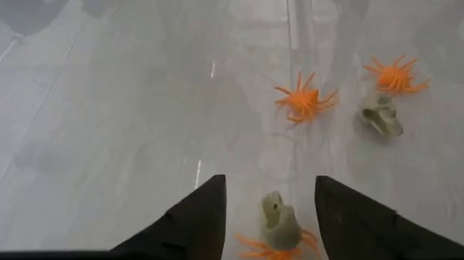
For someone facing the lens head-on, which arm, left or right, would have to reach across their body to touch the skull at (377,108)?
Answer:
Right
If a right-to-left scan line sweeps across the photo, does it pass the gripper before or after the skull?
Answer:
After
